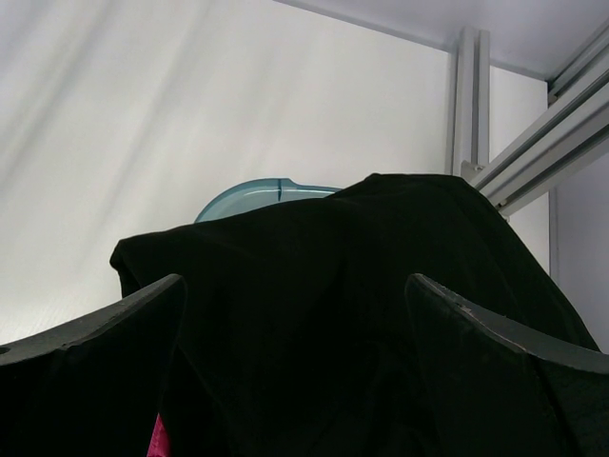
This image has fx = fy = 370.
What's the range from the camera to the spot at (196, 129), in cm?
45.6 cm
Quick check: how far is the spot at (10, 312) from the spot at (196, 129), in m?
0.273 m
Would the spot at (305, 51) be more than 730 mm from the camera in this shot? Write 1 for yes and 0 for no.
0
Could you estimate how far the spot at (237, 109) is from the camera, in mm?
473 mm
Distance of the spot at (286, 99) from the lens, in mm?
489 mm
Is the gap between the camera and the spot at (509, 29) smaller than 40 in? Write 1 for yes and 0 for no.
1
